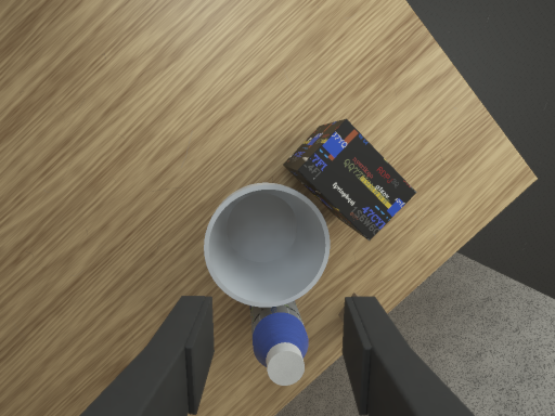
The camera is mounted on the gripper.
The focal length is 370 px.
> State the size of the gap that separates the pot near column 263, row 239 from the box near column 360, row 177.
About 0.4 inches.
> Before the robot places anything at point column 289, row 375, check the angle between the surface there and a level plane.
About 0°.
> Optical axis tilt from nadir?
About 11°.
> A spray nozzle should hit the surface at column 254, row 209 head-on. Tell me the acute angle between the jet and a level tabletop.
About 90°.
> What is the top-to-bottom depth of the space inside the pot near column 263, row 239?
About 3.0 inches.
